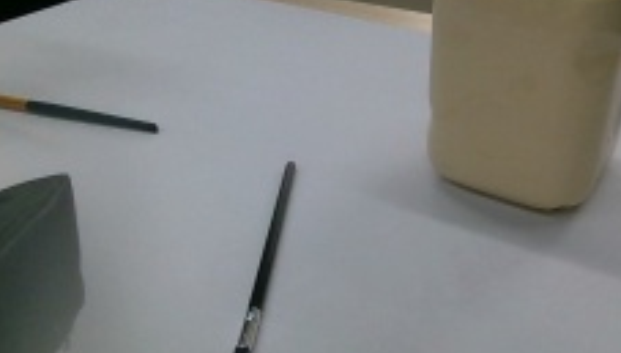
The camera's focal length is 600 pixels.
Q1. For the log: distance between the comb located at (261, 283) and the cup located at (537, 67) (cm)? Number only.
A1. 14.8

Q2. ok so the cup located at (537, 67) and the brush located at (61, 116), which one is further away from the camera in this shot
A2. brush

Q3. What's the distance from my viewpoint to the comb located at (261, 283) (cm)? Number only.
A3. 25.6

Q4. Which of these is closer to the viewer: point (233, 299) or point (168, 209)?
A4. point (233, 299)

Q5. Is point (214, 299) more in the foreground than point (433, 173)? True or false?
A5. True

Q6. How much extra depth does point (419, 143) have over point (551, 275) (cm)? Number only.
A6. 9.6

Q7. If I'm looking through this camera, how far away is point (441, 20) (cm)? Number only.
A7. 26.7

